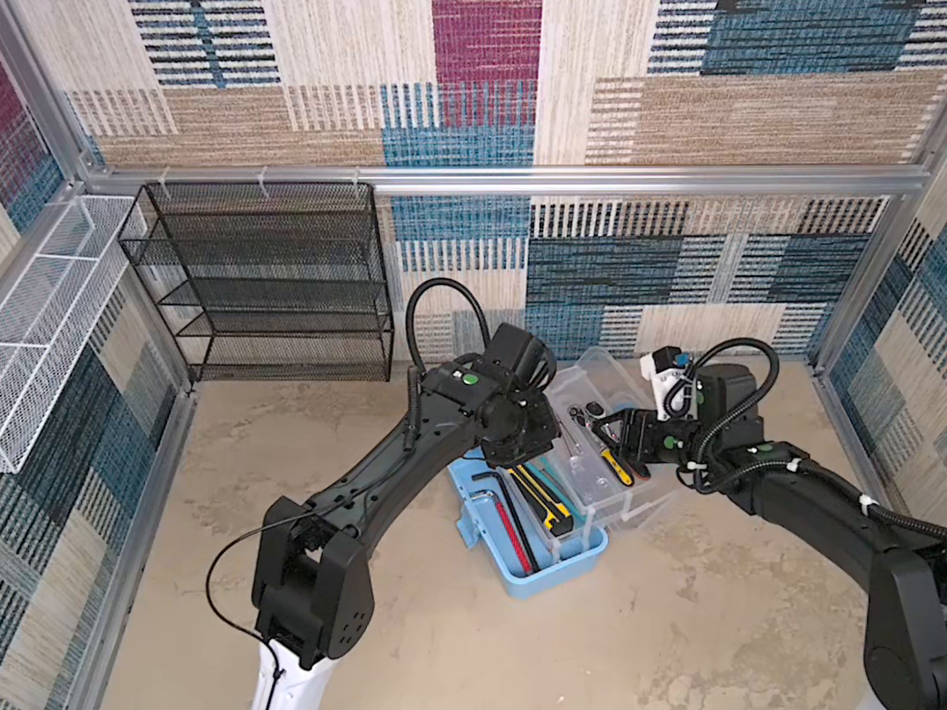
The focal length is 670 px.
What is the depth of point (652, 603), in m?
0.93
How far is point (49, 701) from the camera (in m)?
0.87
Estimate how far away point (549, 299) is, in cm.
117.1
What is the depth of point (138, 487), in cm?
112.0
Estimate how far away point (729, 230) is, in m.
1.07
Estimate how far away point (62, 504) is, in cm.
91.0
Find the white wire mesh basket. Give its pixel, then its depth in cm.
(78, 262), 89.4 cm
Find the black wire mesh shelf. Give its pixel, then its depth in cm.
(257, 281), 112.6 cm
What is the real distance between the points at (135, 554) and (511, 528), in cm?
58.7
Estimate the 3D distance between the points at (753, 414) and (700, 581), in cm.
33.6
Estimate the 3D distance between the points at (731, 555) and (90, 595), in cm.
93.8
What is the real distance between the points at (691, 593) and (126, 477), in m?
0.89
